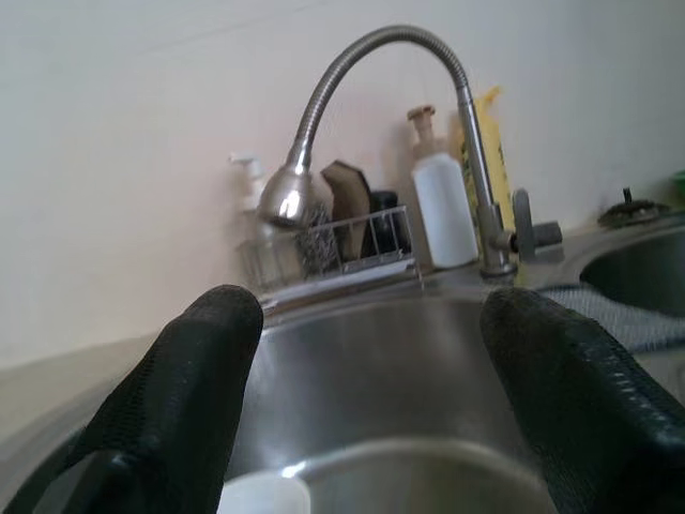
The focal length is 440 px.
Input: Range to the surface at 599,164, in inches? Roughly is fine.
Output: 22 in
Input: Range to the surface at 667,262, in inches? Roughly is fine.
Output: 18 in
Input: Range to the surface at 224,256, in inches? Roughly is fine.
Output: 22 in
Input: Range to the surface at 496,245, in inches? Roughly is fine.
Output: 17 in
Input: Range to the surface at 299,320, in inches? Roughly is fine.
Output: 19 in
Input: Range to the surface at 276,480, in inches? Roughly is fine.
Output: 16 in
